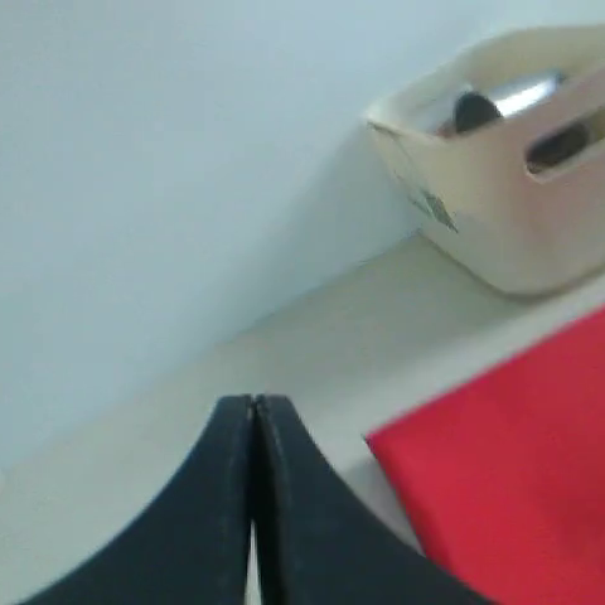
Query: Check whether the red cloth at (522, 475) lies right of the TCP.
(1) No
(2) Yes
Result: 2
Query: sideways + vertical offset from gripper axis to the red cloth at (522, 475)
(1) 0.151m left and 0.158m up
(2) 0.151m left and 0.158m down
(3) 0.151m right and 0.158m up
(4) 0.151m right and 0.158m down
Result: 4
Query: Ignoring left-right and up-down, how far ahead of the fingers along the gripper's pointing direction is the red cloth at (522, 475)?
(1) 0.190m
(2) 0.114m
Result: 1
